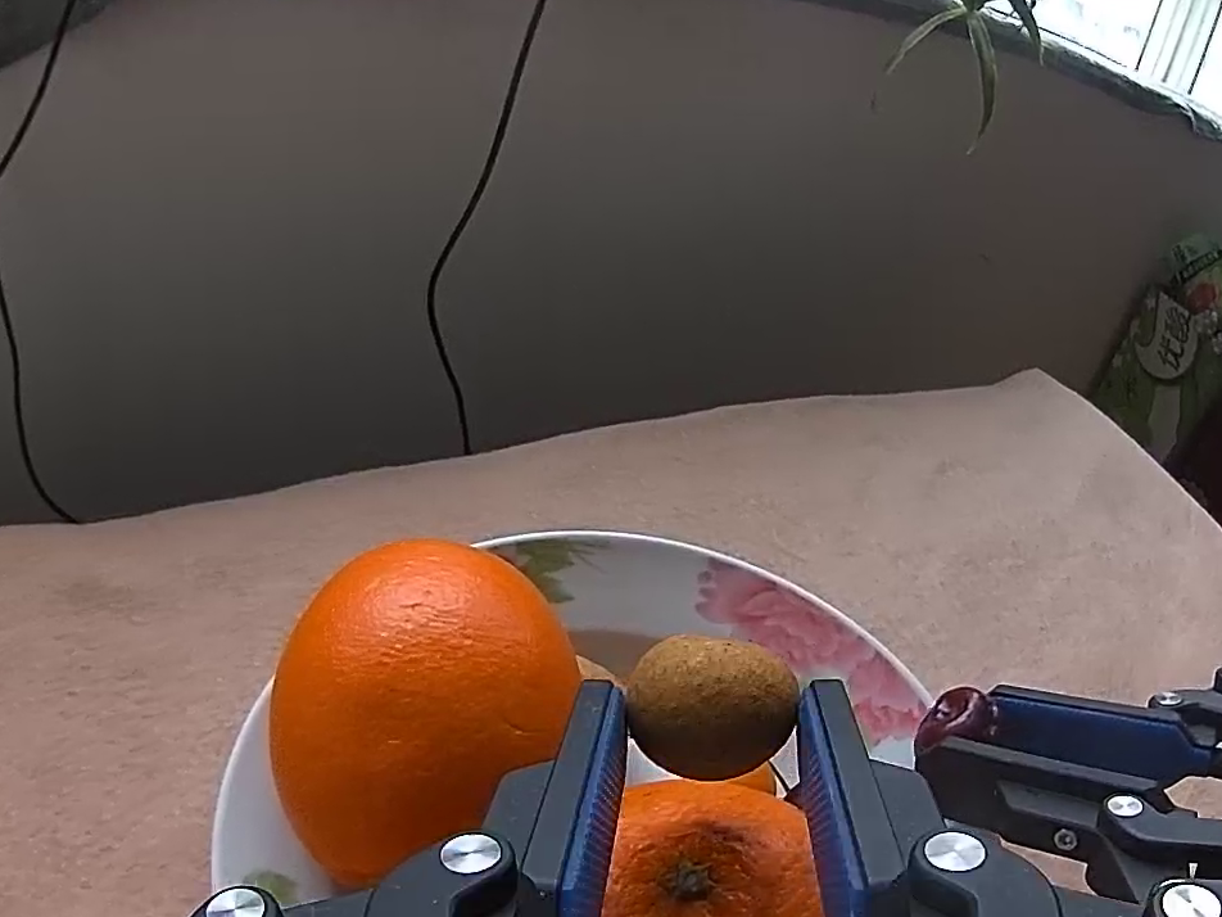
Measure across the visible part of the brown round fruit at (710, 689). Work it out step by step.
Actual span ≈ 2.3 cm
Opposite edges: (701, 781), (716, 637)
Apparent span = √((716 - 701)² + (781 - 637)²) = 145 px
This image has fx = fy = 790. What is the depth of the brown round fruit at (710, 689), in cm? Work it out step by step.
Distance = focal length × actual span / apparent span = 790 × 2.3 / 145 = 12.5 cm
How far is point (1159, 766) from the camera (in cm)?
15.1
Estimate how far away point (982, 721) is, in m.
0.165
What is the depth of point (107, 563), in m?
0.202
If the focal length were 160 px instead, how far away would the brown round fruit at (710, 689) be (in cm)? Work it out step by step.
Distance = focal length × actual span / apparent span = 160 × 2.3 / 145 = 2.5 cm
